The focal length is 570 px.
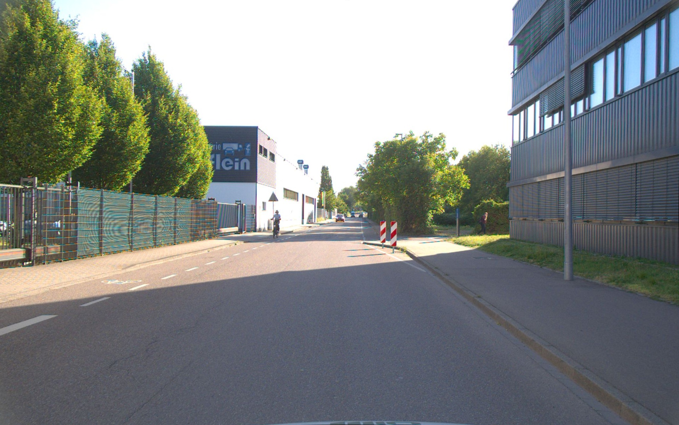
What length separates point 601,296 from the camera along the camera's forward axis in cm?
1029

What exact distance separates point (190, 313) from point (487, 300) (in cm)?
507

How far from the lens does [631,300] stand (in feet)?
32.4

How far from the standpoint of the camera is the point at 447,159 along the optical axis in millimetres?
50430

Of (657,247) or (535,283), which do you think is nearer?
(535,283)

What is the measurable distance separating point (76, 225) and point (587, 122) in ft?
55.0

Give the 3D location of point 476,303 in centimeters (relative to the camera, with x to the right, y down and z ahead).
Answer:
(241, 165, 1045)

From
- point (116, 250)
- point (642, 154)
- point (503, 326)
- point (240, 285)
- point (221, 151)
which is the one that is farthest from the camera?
point (221, 151)

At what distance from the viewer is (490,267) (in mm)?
16505

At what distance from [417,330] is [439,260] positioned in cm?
1147

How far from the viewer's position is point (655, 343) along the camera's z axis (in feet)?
22.0

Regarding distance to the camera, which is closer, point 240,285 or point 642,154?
point 240,285

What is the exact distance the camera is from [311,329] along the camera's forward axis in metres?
7.88

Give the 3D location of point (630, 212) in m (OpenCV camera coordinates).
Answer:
(7.98, 0.08, 15.97)

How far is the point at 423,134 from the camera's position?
5109 cm

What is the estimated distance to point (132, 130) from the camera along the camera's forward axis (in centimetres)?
2067

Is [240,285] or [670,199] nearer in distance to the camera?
[240,285]

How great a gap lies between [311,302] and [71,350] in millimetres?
4434

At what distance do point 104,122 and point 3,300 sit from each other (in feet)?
35.3

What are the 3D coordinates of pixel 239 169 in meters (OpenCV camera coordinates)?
(-8.60, -3.11, 46.59)

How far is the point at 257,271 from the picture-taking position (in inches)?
609

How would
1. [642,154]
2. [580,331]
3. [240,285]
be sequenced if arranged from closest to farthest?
1. [580,331]
2. [240,285]
3. [642,154]

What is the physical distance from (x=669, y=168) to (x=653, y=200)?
3.43 ft
